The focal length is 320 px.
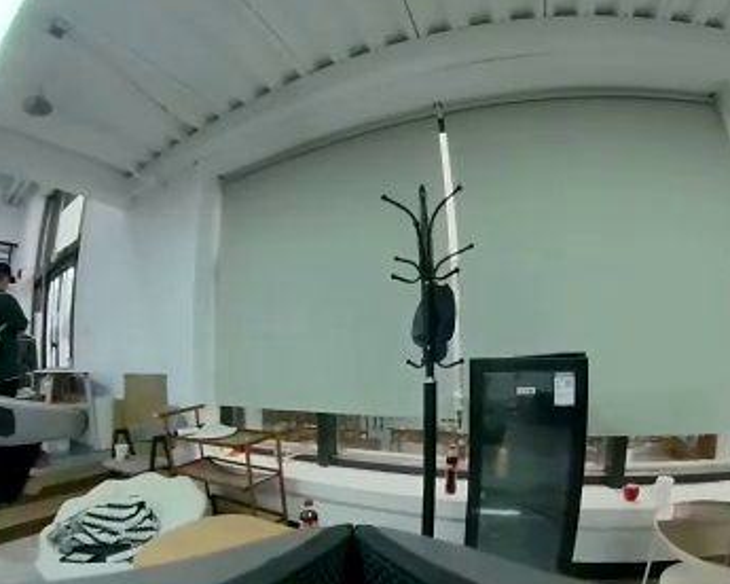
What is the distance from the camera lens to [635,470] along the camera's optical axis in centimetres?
117.3

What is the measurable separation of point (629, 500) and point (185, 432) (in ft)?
7.20

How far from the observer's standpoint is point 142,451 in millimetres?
1685

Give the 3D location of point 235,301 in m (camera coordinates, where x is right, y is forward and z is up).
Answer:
(-0.881, 2.121, -0.045)

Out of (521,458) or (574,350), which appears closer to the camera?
(521,458)

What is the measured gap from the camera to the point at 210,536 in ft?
2.53

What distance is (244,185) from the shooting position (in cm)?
228.3

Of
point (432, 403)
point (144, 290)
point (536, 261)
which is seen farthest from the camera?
point (144, 290)

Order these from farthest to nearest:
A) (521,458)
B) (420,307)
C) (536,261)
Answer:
(536,261)
(420,307)
(521,458)

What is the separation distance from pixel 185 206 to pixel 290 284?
3.633 feet

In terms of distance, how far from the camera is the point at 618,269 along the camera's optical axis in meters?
1.31

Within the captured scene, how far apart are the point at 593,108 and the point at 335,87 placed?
55.62 inches

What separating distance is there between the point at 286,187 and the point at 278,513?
199.9 cm

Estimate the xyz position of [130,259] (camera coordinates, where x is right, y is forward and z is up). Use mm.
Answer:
(-2015, 2453, 365)

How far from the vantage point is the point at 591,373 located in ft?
4.17

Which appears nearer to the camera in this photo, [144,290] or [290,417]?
[290,417]

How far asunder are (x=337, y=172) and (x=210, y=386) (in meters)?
1.65

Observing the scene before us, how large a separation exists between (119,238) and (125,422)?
5.489ft

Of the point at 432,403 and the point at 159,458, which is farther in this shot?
the point at 159,458

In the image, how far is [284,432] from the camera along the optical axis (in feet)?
6.31

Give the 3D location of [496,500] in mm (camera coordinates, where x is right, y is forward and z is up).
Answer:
(433, 841, -648)

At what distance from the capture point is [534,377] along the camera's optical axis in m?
0.90

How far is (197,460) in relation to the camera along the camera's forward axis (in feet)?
5.20
